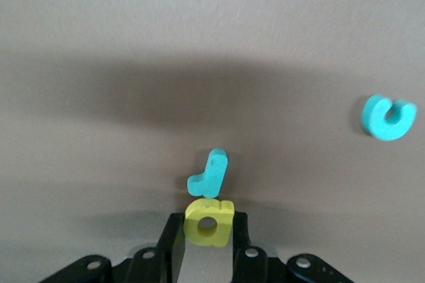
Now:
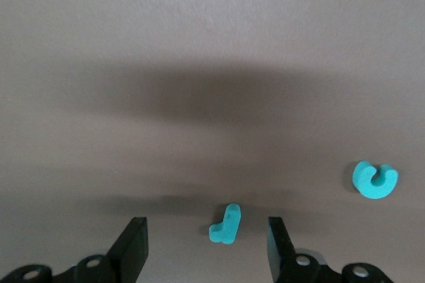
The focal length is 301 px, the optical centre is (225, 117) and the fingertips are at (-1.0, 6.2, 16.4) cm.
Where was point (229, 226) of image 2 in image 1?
[212, 175]
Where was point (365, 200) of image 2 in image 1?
[376, 143]
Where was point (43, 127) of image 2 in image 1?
out of view
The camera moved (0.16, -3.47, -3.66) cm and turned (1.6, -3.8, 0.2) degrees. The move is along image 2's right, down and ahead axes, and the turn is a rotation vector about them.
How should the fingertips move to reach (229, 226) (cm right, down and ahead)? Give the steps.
Same point in image 1: (212, 175)
Lens distortion: small
Corrected for the turn = (212, 175) rotated by (-1.6, 3.8, -0.2) degrees = (232, 184)
Parallax in y = 184 - 226 = -42 px
Pixels from centre = 184 - 117 = 67 px
Depth = (focal length × move down - pixels from centre × move ahead) / parallax = (301 × (-3.47) - 67 × (-3.66)) / (-42) = (-1044.47 - (-245.22)) / (-42) = -799.25 / (-42) = 19.0 cm
Right of the camera = (x - centre x) × depth / focal length = (229 - 225) × 19.0 / 301 = 0.3 cm
Down from the camera = (y - centre y) × depth / focal length = (226 - 117) × 19.0 / 301 = 6.9 cm
From the fingertips = (right, down, depth) - fingertips = (0.3, 6.9, 19.0) - (-1.0, 6.2, 16.4) = (1.3, 0.7, 2.6) cm
Would closing now pinch that exact spot? no
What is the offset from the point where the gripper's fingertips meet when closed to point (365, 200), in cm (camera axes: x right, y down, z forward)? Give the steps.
Same point in image 1: (376, 143)
Lens distortion: small
Corrected for the turn = (376, 143) rotated by (-1.6, 3.8, -0.2) degrees = (402, 152)
Parallax in y = 152 - 200 = -48 px
Pixels from centre = 152 - 117 = 35 px
Depth = (focal length × move down - pixels from centre × move ahead) / parallax = (301 × (-3.47) - 35 × (-3.66)) / (-48) = (-1044.47 - (-128.1)) / (-48) = -916.37 / (-48) = 19.1 cm
Right of the camera = (x - centre x) × depth / focal length = (365 - 225) × 19.1 / 301 = 8.9 cm
Down from the camera = (y - centre y) × depth / focal length = (200 - 117) × 19.1 / 301 = 5.3 cm
From the fingertips = (right, down, depth) - fingertips = (8.9, 5.3, 19.1) - (-1.0, 6.2, 16.4) = (9.9, -0.9, 2.7) cm
Would closing now pinch that exact spot? no
